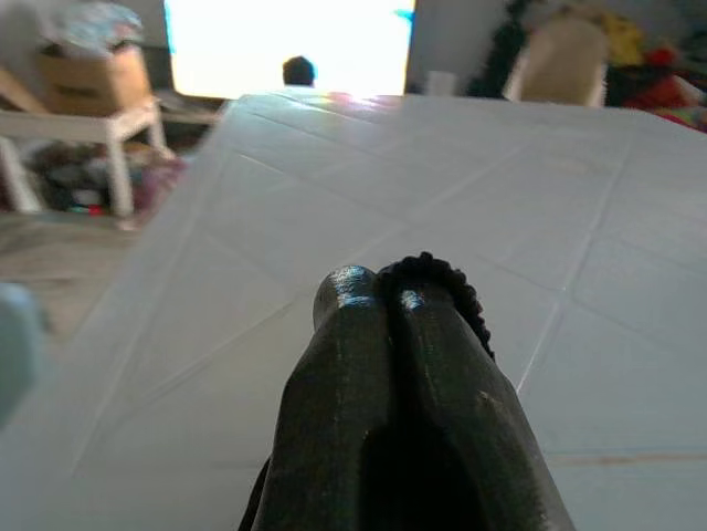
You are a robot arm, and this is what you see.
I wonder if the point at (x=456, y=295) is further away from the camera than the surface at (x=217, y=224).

no

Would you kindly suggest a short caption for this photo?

Black gripper above a pale tabletop

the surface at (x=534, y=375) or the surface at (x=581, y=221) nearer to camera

surface at (x=534, y=375)

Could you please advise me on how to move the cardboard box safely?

Please support it from underneath with both hands and keep it level so that nothing on top falls off.

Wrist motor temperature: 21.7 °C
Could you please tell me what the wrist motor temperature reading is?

It is 21.7 °C.

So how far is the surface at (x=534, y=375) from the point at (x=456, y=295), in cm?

11.5

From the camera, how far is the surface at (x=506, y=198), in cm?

34.4

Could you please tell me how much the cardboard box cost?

I'm sorry, but the price of the box can't be told from a photo.

